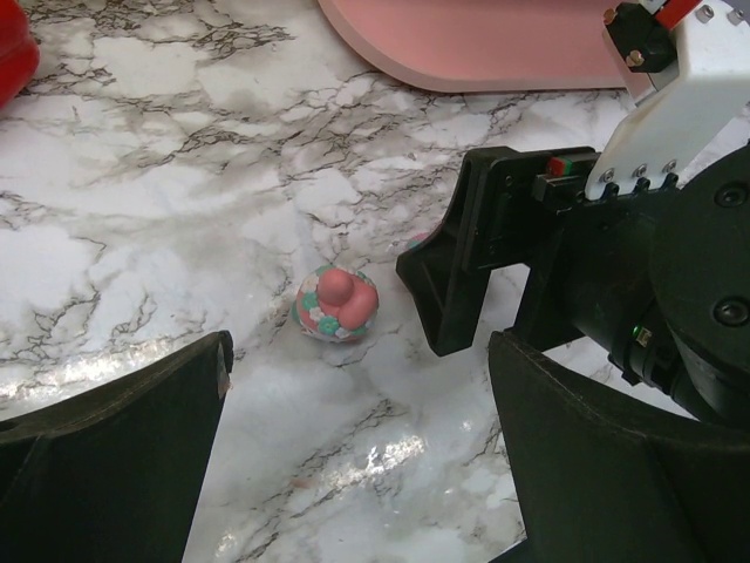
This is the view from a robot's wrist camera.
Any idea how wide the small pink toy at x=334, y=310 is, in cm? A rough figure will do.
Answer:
4 cm
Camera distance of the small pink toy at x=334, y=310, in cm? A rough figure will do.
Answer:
23 cm
